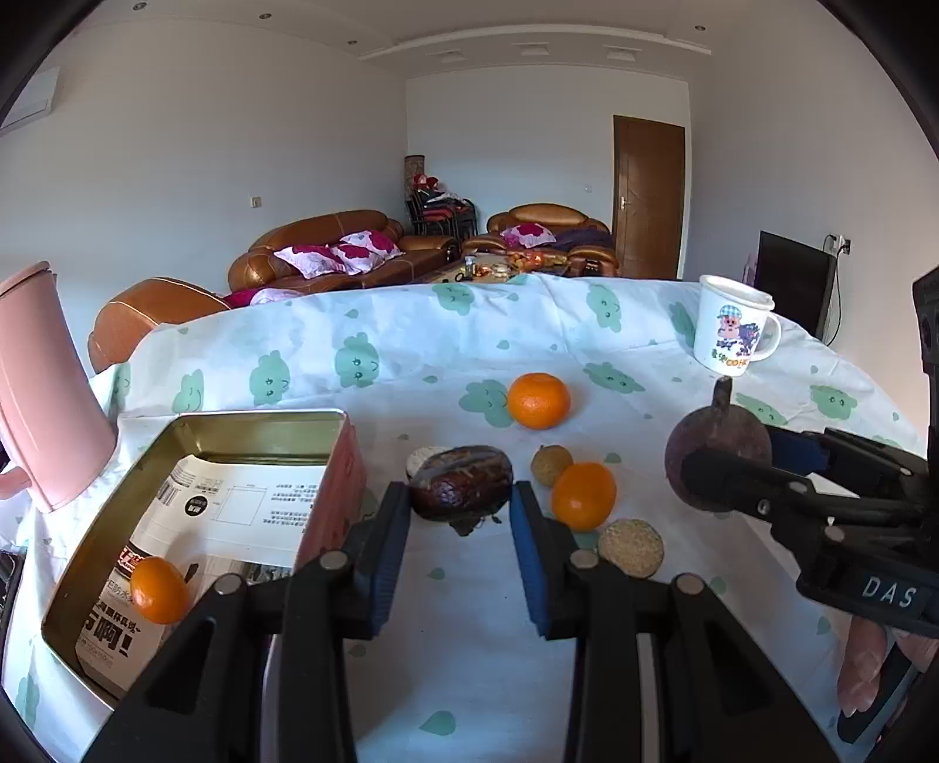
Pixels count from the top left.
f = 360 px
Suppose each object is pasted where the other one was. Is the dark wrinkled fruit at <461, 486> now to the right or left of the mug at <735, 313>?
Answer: Right
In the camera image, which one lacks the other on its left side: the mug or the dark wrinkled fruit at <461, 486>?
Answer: The dark wrinkled fruit
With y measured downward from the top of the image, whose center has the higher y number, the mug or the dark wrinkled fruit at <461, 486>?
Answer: The dark wrinkled fruit
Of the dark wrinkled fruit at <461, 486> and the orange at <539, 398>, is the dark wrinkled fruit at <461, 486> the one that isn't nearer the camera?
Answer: No
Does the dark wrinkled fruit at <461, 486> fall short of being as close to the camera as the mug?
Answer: No
